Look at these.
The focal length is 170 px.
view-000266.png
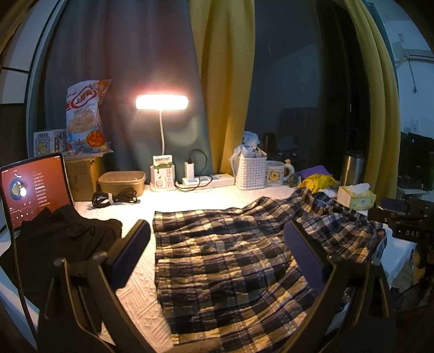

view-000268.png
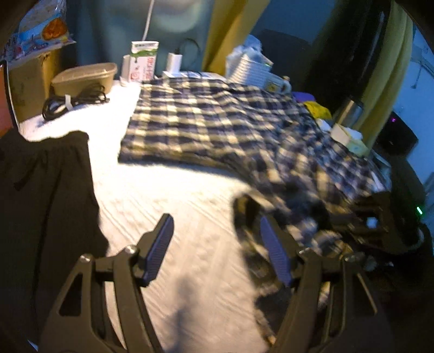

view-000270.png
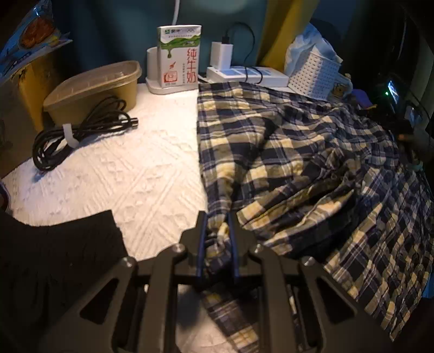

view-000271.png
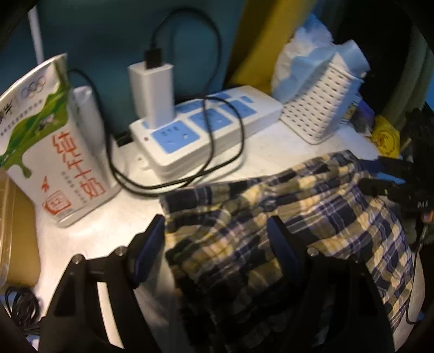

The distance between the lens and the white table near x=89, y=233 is 4 inches.
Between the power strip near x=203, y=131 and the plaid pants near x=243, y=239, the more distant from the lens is the power strip.
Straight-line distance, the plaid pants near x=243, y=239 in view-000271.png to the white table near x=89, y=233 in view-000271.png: 5 inches.
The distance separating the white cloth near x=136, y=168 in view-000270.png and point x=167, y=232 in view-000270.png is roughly 3 inches.
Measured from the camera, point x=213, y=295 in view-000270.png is 4 inches away.
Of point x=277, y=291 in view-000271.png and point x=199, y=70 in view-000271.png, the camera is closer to point x=277, y=291 in view-000271.png.
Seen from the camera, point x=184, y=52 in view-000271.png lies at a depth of 5 inches.
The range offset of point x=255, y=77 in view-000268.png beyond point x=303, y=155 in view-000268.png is 6 inches.
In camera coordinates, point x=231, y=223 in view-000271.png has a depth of 4 inches.
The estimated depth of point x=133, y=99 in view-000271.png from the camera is 5 inches.
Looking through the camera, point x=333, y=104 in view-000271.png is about 6 inches away.
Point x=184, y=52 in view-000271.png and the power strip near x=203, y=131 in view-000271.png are 3 inches apart.
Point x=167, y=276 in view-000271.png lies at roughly 4 inches from the camera.
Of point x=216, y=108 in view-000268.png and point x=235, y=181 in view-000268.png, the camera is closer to point x=235, y=181 in view-000268.png.
